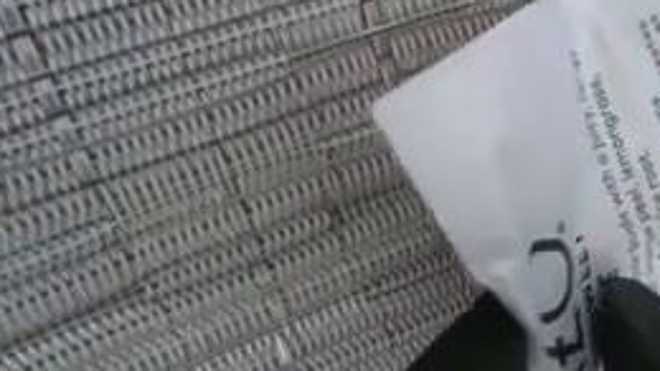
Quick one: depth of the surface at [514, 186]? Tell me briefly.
That's 10.2 cm.
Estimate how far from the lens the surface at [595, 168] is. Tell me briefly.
I'd say 10.7 cm.
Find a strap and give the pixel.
This photo doesn't show any strap.
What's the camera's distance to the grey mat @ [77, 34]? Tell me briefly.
About 8.9 cm.
